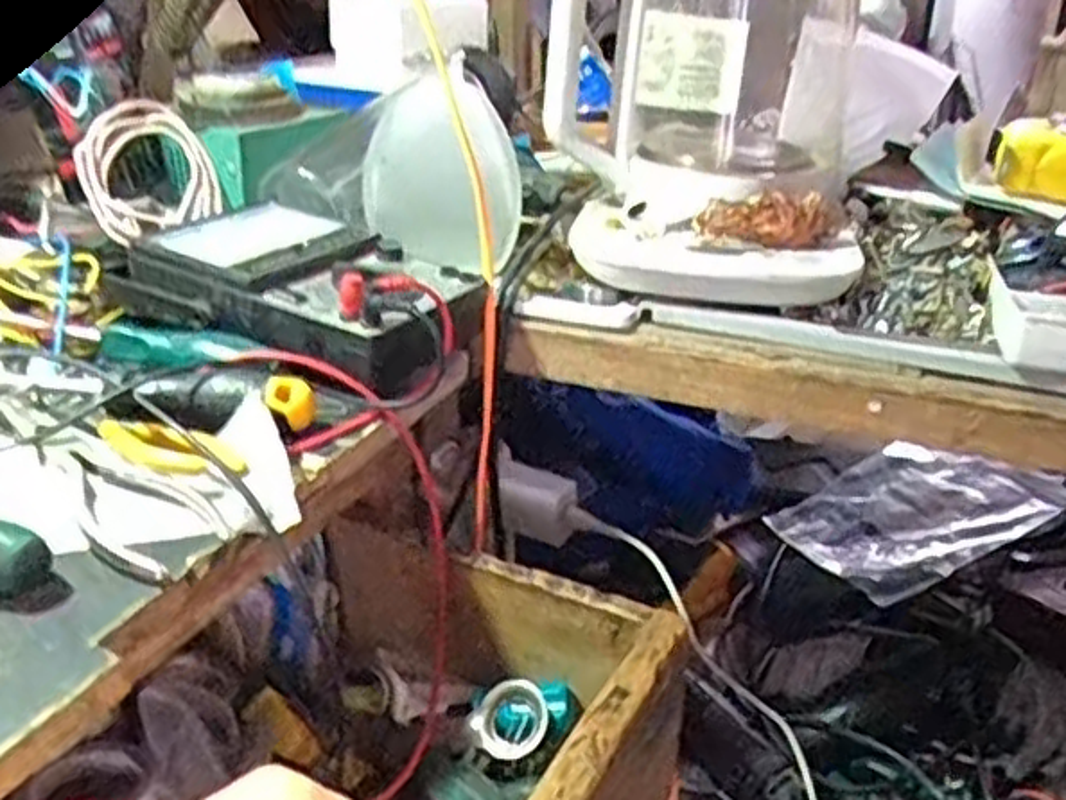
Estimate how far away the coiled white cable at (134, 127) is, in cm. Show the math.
Endpoints: (119, 101), (166, 228)
Real span ≈ 8.7 cm
Apparent span = sqrt((166 - 119)^2 + (228 - 101)^2) = 135 px
Focal length ≈ 1040 px
Depth = focal length * real span / apparent span = 1040 * 8.7 / 135 = 67.0 cm
